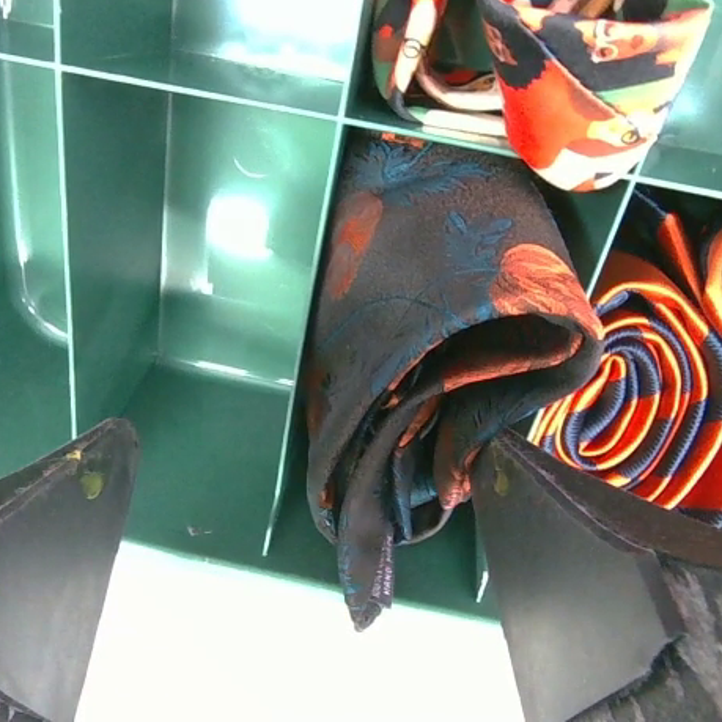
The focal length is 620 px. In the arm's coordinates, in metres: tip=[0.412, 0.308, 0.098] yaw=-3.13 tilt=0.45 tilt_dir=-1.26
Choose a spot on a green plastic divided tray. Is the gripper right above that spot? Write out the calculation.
Green plastic divided tray: at (76, 162)
Spot straight below the gripper: (308, 396)
Offset right in the picture ~ -0.055 m
Offset up in the picture ~ 0.060 m
Picture right, in the arm's axes = (cos(yaw), sin(yaw)) = (cos(-3.13), sin(-3.13)) = (-1.000, -0.012)
Picture up, in the arm's axes = (-sin(yaw), cos(yaw)) = (0.012, -1.000)
Move = offset right * picture right + offset up * picture up = -0.055 * (-1.000, -0.012) + 0.060 * (0.012, -1.000) = (0.056, -0.059) m
New position = tip + move = (0.412, 0.308) + (0.056, -0.059) = (0.468, 0.249) m
Length of the move = sqrt(0.056**2 + (-0.059)**2) = 0.081 m
Lined up (within 0.02 m)? 0.081 >= 0.02, so no
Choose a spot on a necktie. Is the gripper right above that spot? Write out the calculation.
Necktie: at (677, 422)
Spot straight below the gripper: (308, 396)
Offset right in the picture ~ 0.102 m
Offset up in the picture ~ -0.013 m
Picture right, in the arm's axes = (cos(yaw), sin(yaw)) = (cos(-3.13), sin(-3.13)) = (-1.000, -0.012)
Picture up, in the arm's axes = (-sin(yaw), cos(yaw)) = (0.012, -1.000)
Move = offset right * picture right + offset up * picture up = 0.102 * (-1.000, -0.012) + (-0.013) * (0.012, -1.000) = (-0.102, 0.012) m
New position = tip + move = (0.412, 0.308) + (-0.102, 0.012) = (0.310, 0.320) m
Length of the move = sqrt((-0.102)**2 + 0.012**2) = 0.103 m
Lined up (within 0.02 m)? 0.103 >= 0.02, so no
